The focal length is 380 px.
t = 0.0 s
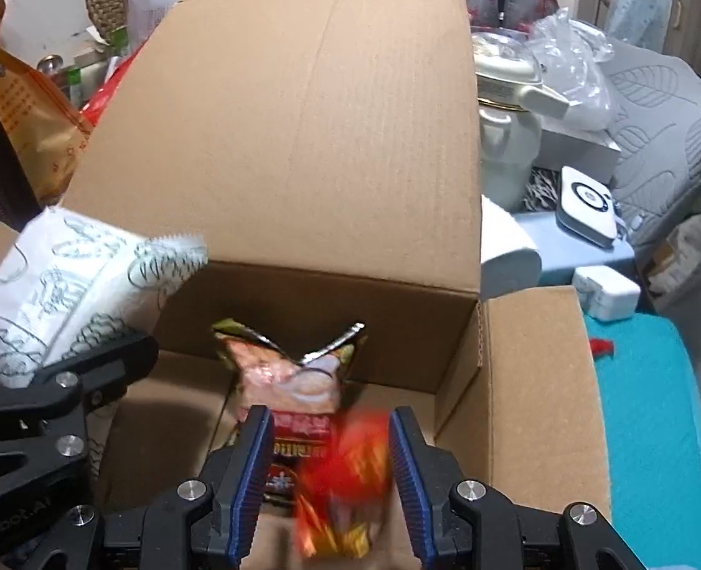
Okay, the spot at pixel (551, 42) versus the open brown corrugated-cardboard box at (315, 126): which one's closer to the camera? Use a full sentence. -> When the spot at pixel (551, 42) and the open brown corrugated-cardboard box at (315, 126) are compared by distance to the camera, the closer is the open brown corrugated-cardboard box at (315, 126).
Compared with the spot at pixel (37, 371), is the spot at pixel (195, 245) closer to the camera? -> no
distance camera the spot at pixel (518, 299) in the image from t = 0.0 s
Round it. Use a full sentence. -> Looking through the camera, the spot at pixel (518, 299) in the image from t = 0.0 s is about 0.13m away.
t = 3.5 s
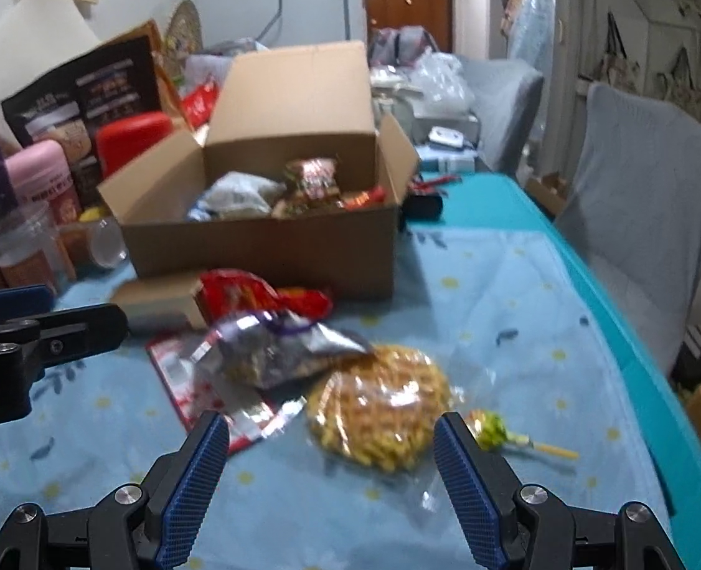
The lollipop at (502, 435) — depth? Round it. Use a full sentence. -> The distance between the lens and the lollipop at (502, 435) is 0.20m.
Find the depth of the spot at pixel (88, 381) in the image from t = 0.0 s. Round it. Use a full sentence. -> The camera is separated from the spot at pixel (88, 381) in the image from t = 0.0 s by 0.09m.
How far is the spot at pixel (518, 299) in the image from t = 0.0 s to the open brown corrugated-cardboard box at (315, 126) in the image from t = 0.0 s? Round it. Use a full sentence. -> A straight line from the spot at pixel (518, 299) in the image from t = 0.0 s to the open brown corrugated-cardboard box at (315, 126) in the image from t = 0.0 s would be 0.12m long.
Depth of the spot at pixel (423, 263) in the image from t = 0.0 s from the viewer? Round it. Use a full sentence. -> The distance between the lens and the spot at pixel (423, 263) in the image from t = 0.0 s is 0.16m.
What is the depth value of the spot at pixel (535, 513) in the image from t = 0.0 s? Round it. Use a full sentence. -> The spot at pixel (535, 513) in the image from t = 0.0 s appears at a camera distance of 0.07m.
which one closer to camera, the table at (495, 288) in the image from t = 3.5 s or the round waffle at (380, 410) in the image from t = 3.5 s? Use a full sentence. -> For the table at (495, 288) in the image from t = 3.5 s versus the round waffle at (380, 410) in the image from t = 3.5 s, closer to the camera is the round waffle.
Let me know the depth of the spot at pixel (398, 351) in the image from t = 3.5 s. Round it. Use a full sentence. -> The spot at pixel (398, 351) in the image from t = 3.5 s has a depth from the camera of 0.25m.
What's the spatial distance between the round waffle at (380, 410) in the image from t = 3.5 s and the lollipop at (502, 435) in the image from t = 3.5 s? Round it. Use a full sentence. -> Between the round waffle at (380, 410) in the image from t = 3.5 s and the lollipop at (502, 435) in the image from t = 3.5 s, the distance is 0.08m.
